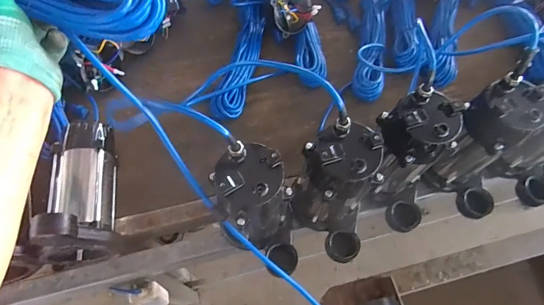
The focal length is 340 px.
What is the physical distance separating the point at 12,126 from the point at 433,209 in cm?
149.7

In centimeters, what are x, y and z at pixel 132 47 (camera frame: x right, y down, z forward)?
(-31.7, -23.9, 78.2)

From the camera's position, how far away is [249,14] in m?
0.793

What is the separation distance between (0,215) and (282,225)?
15.62 inches

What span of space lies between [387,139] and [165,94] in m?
0.488

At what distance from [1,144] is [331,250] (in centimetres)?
47.2

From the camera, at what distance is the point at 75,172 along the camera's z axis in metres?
0.582

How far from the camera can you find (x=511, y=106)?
46.4 cm

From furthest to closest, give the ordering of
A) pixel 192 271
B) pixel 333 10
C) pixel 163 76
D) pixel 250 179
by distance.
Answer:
pixel 192 271, pixel 333 10, pixel 163 76, pixel 250 179

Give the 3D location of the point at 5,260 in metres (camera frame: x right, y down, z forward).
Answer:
(-0.235, 0.095, 0.303)

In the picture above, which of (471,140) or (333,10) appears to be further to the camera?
(333,10)

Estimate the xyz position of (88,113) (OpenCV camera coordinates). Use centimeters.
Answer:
(-37.5, -7.9, 70.2)

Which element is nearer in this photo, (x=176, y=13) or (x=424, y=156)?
(x=424, y=156)

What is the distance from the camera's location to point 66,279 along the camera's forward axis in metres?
0.581

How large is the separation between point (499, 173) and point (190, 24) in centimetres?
74.6

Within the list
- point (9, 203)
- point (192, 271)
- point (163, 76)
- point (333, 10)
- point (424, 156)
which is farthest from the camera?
point (192, 271)

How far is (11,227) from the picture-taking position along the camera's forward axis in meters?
0.308

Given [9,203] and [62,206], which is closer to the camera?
[9,203]

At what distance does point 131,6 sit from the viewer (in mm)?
320

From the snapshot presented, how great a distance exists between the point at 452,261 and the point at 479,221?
996mm

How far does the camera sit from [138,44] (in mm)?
782

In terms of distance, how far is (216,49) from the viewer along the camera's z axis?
2.714ft

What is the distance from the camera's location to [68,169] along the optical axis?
1.915 ft
